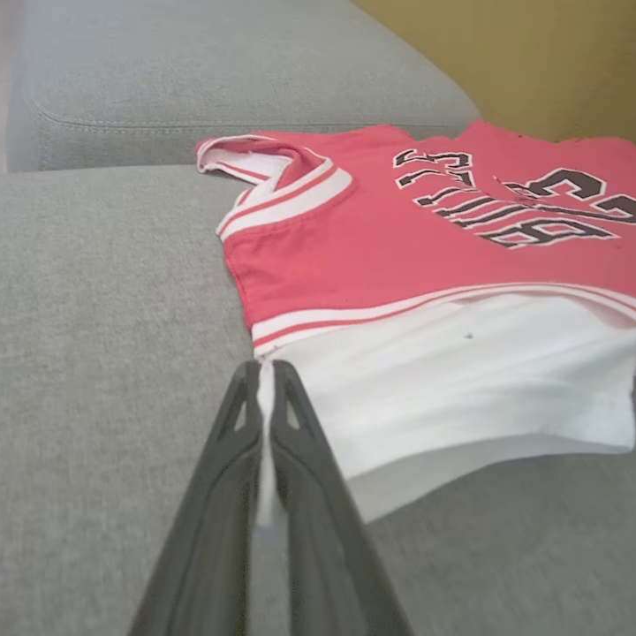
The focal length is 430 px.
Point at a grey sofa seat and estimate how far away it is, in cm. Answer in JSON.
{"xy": [277, 64], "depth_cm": 46.1}
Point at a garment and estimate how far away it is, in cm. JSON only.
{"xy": [481, 270], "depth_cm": 19.1}
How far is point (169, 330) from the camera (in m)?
0.18
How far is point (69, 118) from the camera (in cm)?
38.5
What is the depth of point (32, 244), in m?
0.21
